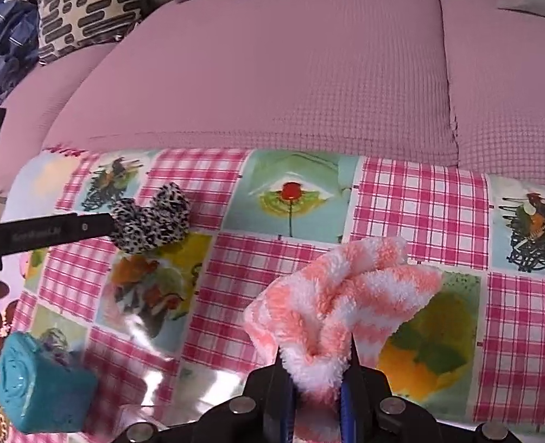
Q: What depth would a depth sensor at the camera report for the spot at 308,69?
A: 0.432 metres
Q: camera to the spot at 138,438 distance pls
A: 0.062 metres
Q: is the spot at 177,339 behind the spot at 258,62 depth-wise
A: no
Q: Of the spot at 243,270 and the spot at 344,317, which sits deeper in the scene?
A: the spot at 243,270
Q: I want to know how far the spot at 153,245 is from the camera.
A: 0.313 metres
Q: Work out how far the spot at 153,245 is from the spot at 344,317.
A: 0.243 metres
